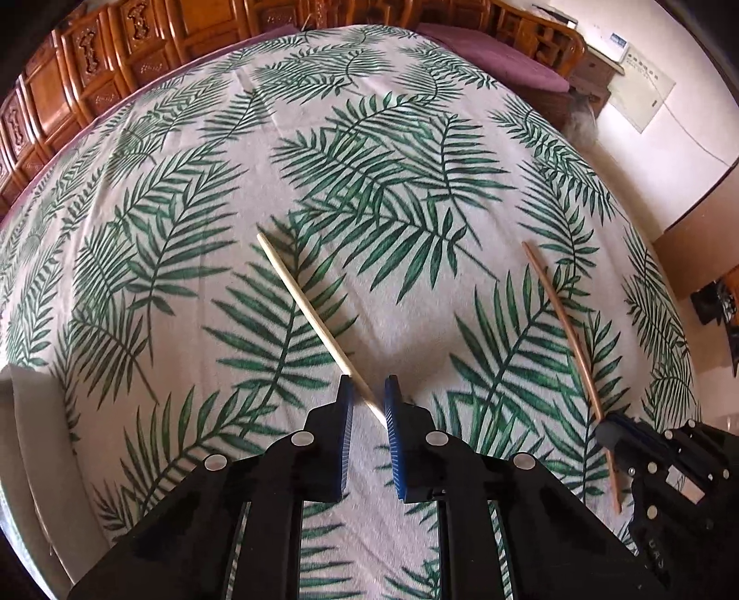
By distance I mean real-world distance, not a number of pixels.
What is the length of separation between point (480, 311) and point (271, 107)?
0.252m

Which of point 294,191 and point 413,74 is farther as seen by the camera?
point 413,74

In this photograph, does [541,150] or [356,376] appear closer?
[356,376]

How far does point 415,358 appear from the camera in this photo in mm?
136

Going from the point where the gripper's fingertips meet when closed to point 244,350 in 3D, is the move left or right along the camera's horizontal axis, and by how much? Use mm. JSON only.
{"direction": "left", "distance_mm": 63}

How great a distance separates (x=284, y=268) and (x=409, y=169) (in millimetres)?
109

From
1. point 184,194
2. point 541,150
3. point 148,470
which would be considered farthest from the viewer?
point 541,150

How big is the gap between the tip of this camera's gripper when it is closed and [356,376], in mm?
8

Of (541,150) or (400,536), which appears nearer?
(400,536)

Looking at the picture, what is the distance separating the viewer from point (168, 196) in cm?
16.5

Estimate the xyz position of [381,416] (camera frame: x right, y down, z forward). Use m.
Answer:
(0.006, 0.047, 0.126)

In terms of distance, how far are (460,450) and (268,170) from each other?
0.649 feet

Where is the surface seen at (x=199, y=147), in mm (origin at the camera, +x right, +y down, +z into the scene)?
(-147, -145, 182)

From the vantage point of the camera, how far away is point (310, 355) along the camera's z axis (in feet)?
0.439

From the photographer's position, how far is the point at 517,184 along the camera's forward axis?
181mm

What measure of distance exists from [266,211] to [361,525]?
183 millimetres

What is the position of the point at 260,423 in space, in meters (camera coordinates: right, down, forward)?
(-0.052, 0.052, 0.122)

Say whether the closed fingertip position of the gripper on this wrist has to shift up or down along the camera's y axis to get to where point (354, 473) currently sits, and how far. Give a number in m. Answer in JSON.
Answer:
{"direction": "down", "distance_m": 0.039}

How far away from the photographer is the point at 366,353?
0.135 m

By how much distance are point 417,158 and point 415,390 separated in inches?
6.25

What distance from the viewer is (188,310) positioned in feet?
0.452

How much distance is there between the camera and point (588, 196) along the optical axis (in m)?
0.189

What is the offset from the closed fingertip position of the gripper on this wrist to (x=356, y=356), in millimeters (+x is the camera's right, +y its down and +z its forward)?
(-6, -15, 4)

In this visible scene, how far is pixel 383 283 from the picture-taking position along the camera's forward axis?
0.484 feet

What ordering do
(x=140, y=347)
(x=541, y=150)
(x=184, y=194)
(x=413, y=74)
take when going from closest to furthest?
1. (x=140, y=347)
2. (x=184, y=194)
3. (x=541, y=150)
4. (x=413, y=74)

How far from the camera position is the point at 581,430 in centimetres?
12.4

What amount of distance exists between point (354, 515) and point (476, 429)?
73 mm
